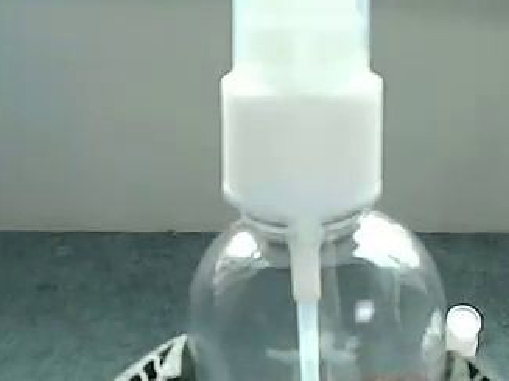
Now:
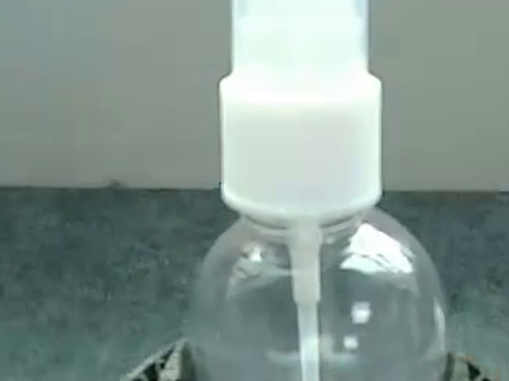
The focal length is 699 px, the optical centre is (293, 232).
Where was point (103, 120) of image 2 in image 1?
[164, 190]
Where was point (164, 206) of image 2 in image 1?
[203, 244]
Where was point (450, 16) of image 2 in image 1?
[388, 128]
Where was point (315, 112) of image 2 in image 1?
moved
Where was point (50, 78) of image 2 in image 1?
[132, 166]
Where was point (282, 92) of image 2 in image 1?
moved
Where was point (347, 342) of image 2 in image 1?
moved
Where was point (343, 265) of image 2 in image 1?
moved
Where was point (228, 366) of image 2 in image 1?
moved
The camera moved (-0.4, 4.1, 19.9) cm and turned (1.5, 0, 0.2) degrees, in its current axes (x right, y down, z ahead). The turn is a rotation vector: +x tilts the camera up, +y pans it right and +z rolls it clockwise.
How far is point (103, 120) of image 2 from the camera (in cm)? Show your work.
In image 1: (164, 190)
Lens distortion: small
Corrected for the turn = (164, 190) rotated by (-1.5, 0, -0.2) degrees = (164, 209)
Parallax in y = 209 − 120 = 89 px
Pixels from centre = 209 − 232 = -23 px
Depth = (focal length × move down − pixels from centre × move ahead) ÷ parallax = (699 × 4.1 − (-23) × 19.9) ÷ 89 = (2865.9 − (-457.7)) ÷ 89 = 3323.6 ÷ 89 = 37.3 cm
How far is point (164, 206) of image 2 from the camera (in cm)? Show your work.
In image 1: (203, 244)
Lens distortion: small
Corrected for the turn = (203, 244) rotated by (-1.5, 0, -0.2) degrees = (203, 263)
Parallax in y = 263 − 206 = 57 px
Pixels from centre = 263 − 232 = 31 px
Depth = (focal length × move down − pixels from centre × move ahead) ÷ parallax = (699 × 4.1 − 31 × 19.9) ÷ 57 = (2865.9 − 616.9) ÷ 57 = 2249 ÷ 57 = 39.5 cm
